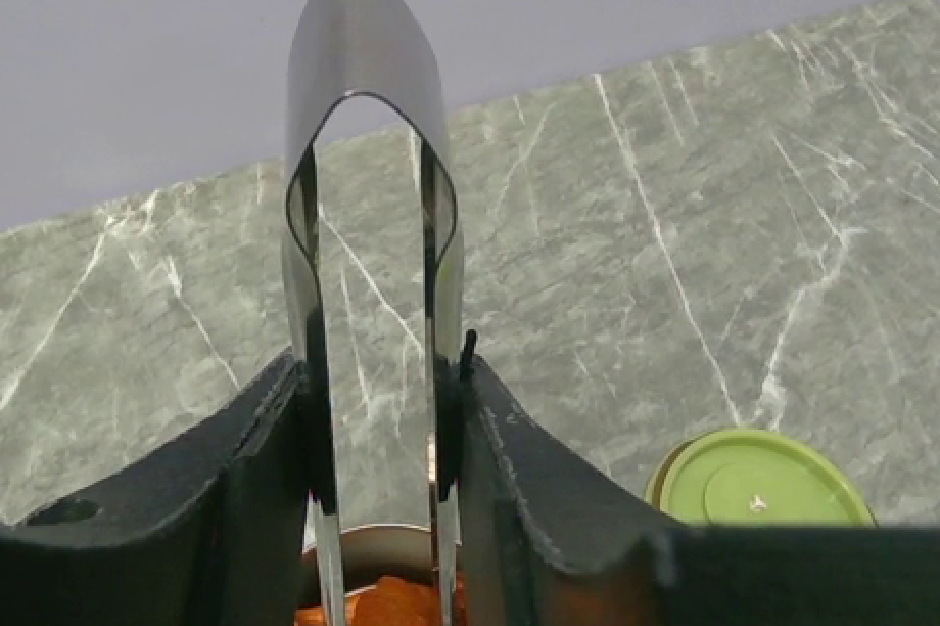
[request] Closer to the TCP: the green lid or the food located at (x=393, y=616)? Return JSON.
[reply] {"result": "food"}
